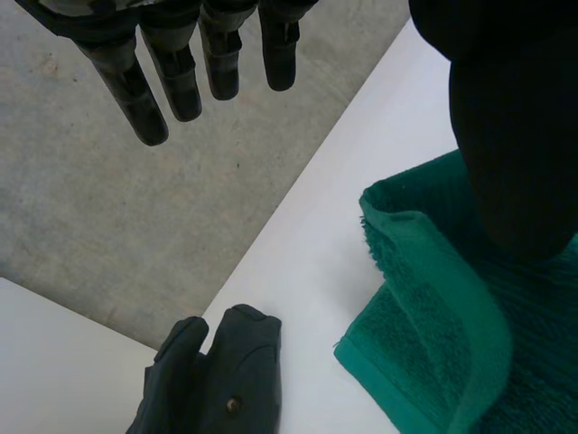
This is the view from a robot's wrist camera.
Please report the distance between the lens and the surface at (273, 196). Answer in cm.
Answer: approx. 64.0 cm
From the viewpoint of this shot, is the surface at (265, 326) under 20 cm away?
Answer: no
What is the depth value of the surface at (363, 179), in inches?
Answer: approx. 15.6 in
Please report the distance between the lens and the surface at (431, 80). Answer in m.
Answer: approx. 0.396 m
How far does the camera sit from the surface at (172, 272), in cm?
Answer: approx. 62.3 cm
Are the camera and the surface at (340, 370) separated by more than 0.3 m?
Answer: no
